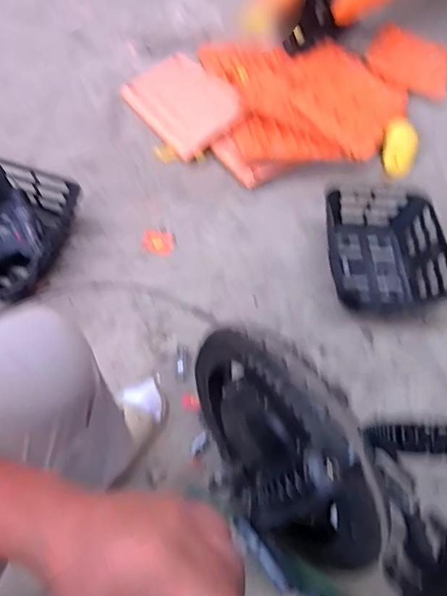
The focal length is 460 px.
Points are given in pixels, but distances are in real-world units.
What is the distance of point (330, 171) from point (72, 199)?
628mm

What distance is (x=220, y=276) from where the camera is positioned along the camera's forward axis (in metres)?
1.059

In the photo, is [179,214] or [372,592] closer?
[372,592]

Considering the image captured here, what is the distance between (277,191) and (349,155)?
22.3 cm

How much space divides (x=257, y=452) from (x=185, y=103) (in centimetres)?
99.3

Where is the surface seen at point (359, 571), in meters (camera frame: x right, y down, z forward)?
(0.181, 0.364, 0.603)

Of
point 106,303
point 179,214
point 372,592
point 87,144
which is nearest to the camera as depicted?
point 372,592

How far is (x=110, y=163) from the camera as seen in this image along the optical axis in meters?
1.143

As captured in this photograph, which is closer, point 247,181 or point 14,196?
point 14,196

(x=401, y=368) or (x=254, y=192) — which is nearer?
(x=401, y=368)

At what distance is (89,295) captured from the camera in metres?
0.976

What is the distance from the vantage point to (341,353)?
39.01 inches

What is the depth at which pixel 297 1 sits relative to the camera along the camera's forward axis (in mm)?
1312

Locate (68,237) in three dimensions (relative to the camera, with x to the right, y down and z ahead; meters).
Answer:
(-0.351, -0.135, 1.027)

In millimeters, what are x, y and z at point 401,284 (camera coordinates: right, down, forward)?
(416, -31, 1087)

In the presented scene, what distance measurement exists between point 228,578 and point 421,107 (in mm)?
1437

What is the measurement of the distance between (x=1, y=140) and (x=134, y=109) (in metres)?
0.359

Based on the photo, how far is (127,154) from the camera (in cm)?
117.0

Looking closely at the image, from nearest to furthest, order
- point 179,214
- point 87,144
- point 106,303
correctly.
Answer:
point 106,303 < point 179,214 < point 87,144

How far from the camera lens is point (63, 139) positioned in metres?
1.216

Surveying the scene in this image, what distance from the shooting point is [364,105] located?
4.106 ft

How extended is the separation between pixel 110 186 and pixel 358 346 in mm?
683

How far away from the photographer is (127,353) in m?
0.937
